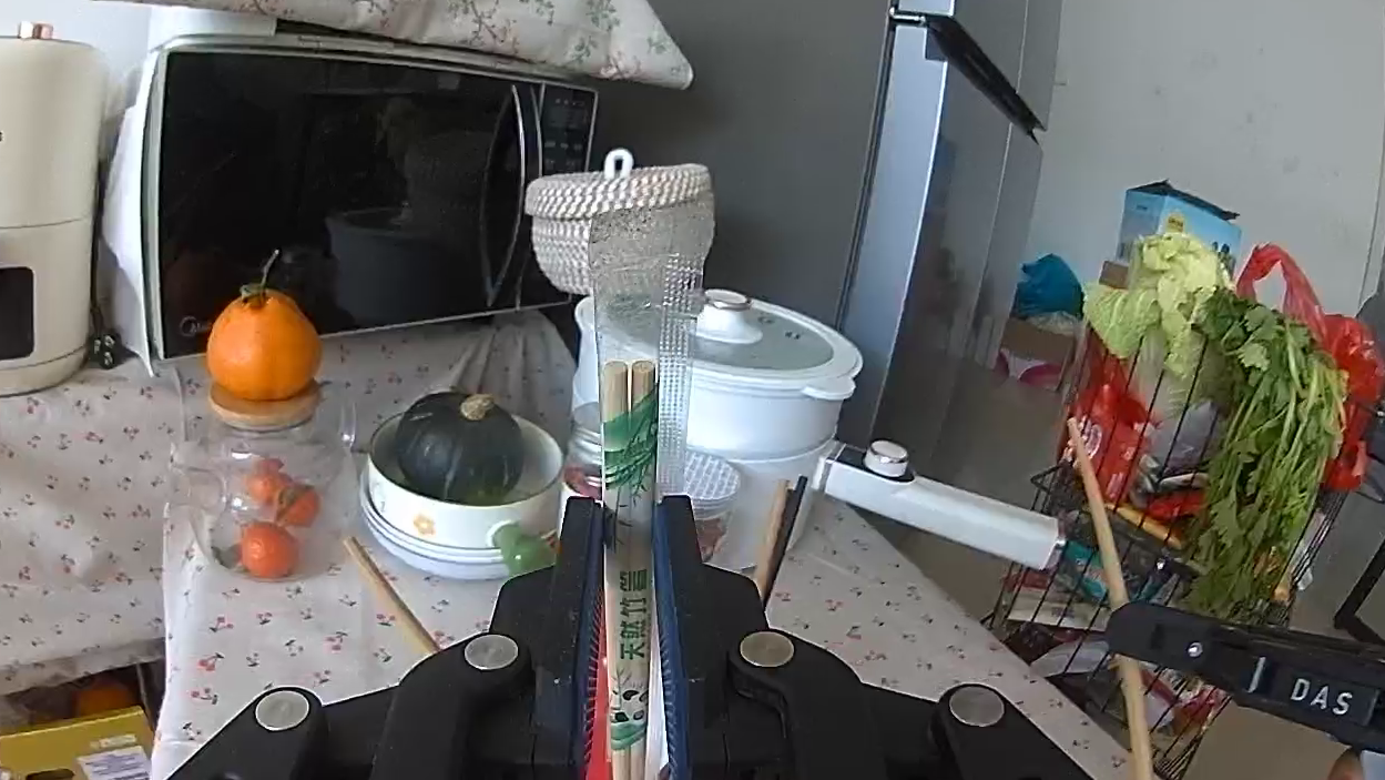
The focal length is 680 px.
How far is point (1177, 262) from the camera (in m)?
0.41
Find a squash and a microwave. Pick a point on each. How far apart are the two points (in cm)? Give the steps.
Squash: pixel (457, 448), depth ≈ 47.3 cm
Microwave: pixel (376, 168), depth ≈ 55.5 cm
Offset in the image plane ≈ 25.0 cm
Depth offset = 55.5 - 47.3 = 8.2 cm
Distance = sqrt(offset in the image plane^2 + depth offset^2) = sqrt(25.0^2 + 8.2^2) = 26.3 cm
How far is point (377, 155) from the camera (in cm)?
55.0
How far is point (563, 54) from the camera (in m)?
0.63
